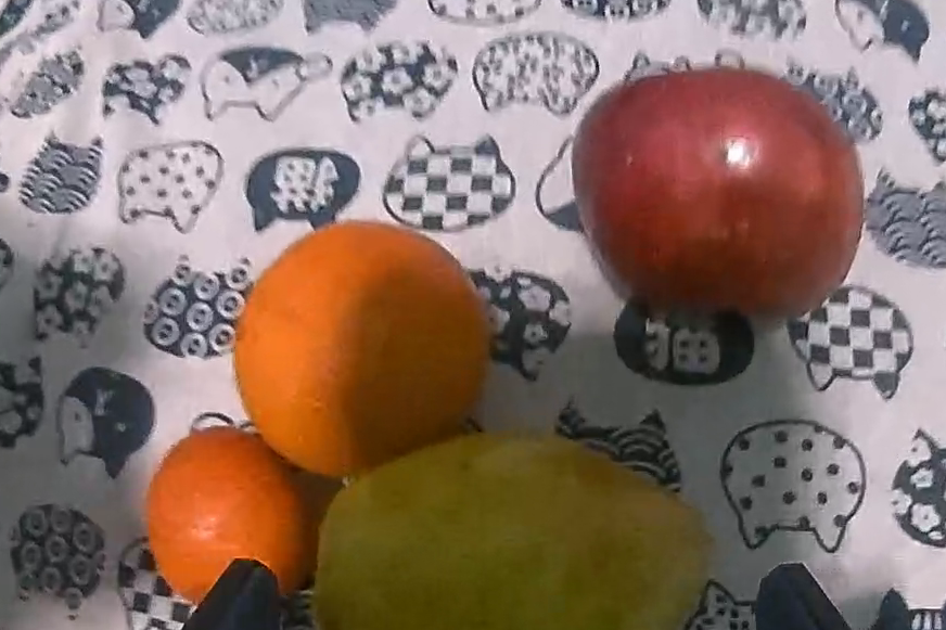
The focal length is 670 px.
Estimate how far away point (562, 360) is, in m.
0.188
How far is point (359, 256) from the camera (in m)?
0.144
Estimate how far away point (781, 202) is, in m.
0.131
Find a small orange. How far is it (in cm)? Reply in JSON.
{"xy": [363, 326], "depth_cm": 13.8}
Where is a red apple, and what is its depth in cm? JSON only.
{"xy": [719, 184], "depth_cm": 13.2}
